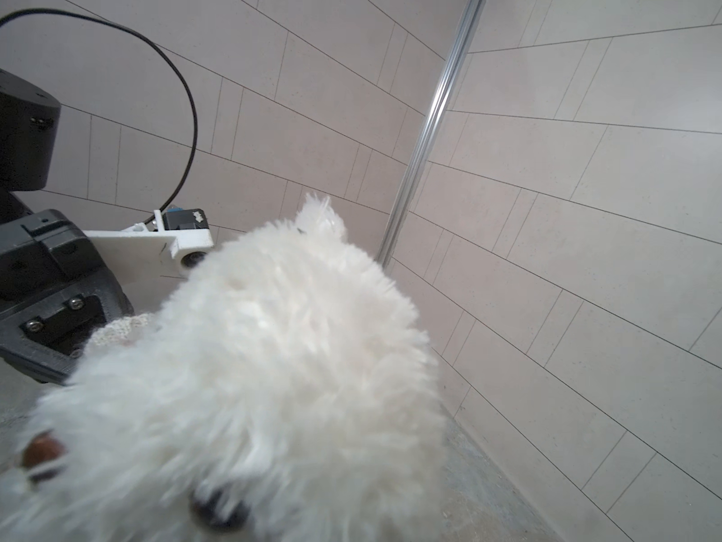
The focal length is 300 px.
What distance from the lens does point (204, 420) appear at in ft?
0.178

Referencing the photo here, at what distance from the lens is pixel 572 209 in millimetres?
530

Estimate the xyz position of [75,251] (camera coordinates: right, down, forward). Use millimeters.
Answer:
(-172, -11, 193)

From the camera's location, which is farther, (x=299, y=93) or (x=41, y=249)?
(x=299, y=93)

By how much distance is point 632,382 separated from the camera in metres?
0.427

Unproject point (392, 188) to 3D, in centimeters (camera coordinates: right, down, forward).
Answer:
(8.8, -21.1, 86.6)

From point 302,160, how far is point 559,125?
53.0 centimetres

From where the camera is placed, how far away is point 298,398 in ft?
0.179

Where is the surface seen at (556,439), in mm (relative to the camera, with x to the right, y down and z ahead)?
(338, 271, 495)

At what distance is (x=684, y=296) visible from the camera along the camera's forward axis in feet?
1.307

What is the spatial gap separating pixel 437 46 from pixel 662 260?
658 mm

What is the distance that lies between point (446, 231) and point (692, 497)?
57.8cm

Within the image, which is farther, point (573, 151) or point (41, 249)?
point (573, 151)

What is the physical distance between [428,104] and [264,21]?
1.359ft

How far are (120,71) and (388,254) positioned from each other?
2.164 feet

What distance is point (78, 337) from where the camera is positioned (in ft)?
0.676

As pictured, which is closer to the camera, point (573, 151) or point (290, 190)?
point (573, 151)

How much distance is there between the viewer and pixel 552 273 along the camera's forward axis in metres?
0.542

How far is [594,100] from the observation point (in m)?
0.527

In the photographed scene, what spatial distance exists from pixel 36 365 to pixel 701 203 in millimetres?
694

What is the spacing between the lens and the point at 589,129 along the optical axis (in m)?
0.527

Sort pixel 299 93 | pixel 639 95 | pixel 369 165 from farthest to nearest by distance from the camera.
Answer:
pixel 369 165 → pixel 299 93 → pixel 639 95

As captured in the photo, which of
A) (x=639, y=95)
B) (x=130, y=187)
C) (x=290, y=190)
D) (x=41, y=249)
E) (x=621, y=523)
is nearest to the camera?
(x=41, y=249)
